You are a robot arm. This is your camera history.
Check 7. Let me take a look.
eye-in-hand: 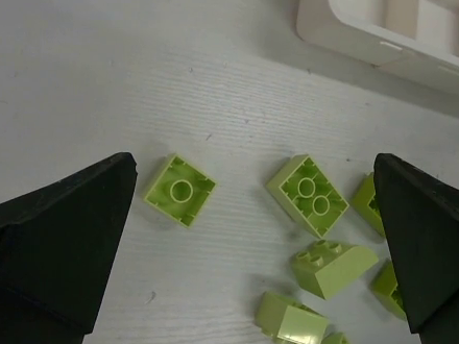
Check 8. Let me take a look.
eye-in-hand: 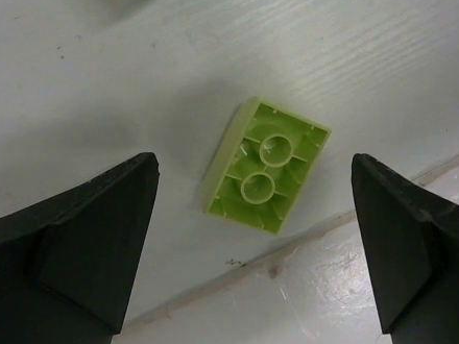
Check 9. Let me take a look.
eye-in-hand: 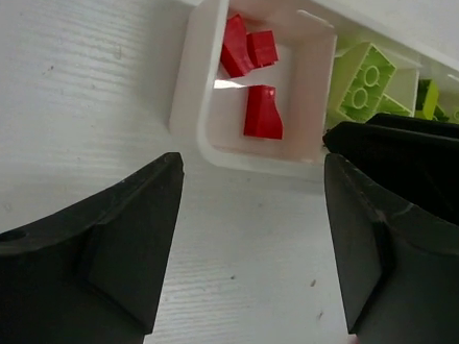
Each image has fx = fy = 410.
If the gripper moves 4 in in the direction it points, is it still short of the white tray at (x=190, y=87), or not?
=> no
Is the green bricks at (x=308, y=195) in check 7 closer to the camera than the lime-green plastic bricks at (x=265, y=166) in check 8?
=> no
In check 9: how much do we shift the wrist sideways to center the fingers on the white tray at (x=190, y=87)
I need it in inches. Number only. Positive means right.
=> -1.4
